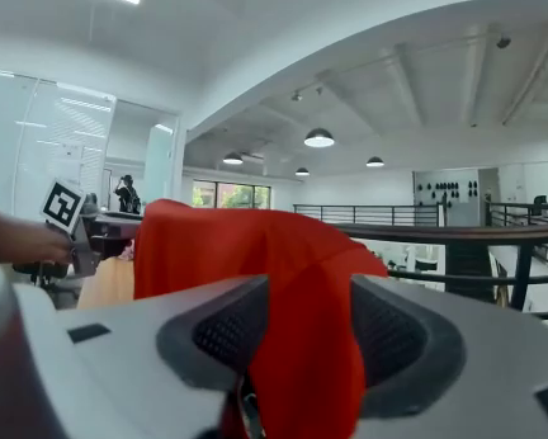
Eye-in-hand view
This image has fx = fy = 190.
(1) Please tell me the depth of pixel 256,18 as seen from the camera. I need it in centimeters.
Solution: Its depth is about 162.0 centimeters.
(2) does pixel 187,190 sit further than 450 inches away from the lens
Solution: no
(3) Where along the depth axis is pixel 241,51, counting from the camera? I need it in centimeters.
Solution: The camera is 180.8 centimeters from pixel 241,51.
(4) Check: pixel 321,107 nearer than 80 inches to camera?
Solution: no
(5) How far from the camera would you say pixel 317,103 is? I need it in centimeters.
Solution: Depth: 420.9 centimeters.
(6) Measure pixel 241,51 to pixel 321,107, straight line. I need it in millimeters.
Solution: About 3258 millimeters apart.
